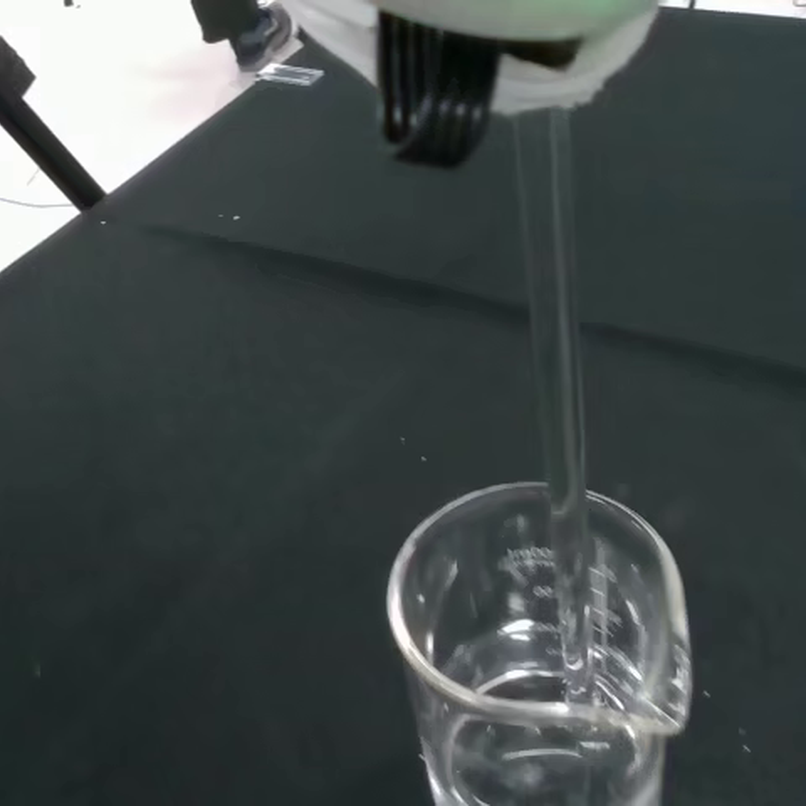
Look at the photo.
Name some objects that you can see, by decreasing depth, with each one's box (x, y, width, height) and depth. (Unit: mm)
- dark shoe: [232, 3, 60, 68]; 2546 mm
- clear glass beaker: [388, 484, 304, 322]; 284 mm

